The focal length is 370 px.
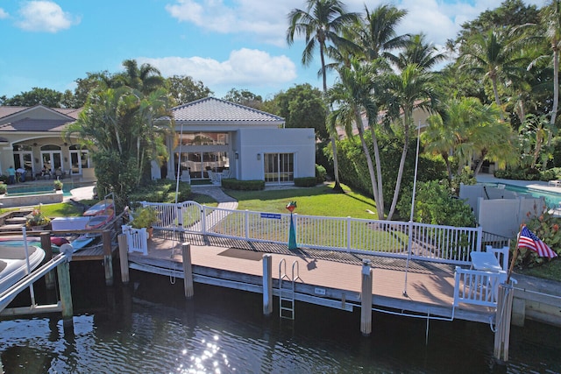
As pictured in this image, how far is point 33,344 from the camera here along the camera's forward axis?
8.95 meters

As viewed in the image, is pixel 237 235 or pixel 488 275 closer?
pixel 488 275

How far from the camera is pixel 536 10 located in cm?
3356

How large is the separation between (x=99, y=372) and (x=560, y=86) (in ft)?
104

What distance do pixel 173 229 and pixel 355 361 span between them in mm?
7543

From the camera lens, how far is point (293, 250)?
37.4 feet

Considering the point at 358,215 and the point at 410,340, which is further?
the point at 358,215

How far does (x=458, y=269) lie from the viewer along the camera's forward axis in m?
7.79

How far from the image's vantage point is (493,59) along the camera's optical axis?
79.2 feet

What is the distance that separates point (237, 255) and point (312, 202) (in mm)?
8594

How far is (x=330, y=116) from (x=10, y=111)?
2845 cm

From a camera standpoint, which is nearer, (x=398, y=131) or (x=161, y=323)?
(x=161, y=323)

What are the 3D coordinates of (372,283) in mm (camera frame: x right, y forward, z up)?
(2230, 9023, -2325)

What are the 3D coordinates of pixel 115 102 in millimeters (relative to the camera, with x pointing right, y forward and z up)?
(-7624, 17266, 3923)

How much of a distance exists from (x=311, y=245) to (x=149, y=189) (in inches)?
393

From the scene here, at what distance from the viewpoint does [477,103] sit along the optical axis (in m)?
13.9

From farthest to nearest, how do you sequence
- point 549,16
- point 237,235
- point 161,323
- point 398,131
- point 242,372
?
point 549,16
point 398,131
point 237,235
point 161,323
point 242,372

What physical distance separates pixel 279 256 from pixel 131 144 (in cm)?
1138

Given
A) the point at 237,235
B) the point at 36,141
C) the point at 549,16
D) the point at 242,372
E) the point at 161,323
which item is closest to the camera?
the point at 242,372

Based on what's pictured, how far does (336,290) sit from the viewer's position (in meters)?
8.79

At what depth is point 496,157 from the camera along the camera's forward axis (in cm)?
1398

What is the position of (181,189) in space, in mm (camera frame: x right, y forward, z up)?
(-5242, 19891, -140)

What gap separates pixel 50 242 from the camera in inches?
444
